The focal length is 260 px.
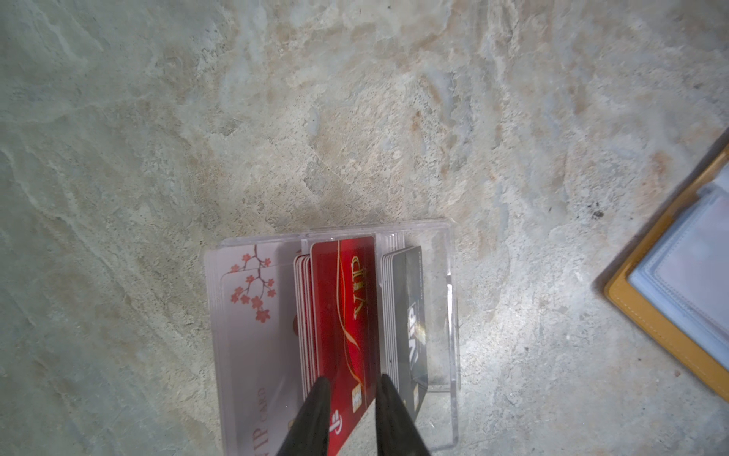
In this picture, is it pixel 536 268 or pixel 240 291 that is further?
pixel 536 268

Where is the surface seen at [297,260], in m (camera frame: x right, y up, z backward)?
(-0.023, -0.007, -0.106)

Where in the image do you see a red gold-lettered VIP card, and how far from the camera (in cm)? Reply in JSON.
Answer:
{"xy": [343, 300], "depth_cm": 12.1}

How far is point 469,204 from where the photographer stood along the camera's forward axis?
16.3 cm

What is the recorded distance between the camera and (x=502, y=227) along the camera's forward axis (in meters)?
0.163

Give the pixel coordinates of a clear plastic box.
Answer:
(438, 316)

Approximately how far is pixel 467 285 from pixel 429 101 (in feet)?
0.369

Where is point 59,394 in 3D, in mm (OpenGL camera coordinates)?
(-214, -104, -185)

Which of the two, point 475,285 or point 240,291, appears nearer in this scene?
point 240,291

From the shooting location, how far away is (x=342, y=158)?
0.542ft

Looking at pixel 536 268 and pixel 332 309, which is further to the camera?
pixel 536 268

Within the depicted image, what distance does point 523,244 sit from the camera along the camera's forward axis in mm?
163

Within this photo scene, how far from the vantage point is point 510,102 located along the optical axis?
0.519 ft

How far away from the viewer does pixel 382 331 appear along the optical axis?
0.115 meters

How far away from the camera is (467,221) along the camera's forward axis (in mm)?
164

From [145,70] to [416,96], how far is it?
178 mm

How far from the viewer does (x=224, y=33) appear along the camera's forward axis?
0.164 m

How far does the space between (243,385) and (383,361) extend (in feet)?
0.197

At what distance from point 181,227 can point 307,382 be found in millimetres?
133
